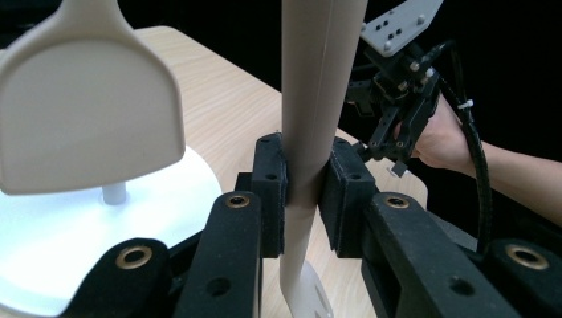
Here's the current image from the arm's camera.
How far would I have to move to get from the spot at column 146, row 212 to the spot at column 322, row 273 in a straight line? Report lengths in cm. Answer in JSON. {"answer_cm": 18.8}
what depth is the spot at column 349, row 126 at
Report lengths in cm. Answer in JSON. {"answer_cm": 135.7}
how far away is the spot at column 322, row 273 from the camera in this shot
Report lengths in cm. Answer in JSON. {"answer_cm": 30.3}
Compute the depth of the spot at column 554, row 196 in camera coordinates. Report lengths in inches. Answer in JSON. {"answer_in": 13.1}
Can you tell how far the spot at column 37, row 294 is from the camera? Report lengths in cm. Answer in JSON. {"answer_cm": 20.1}
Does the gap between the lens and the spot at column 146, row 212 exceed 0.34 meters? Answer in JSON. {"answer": false}
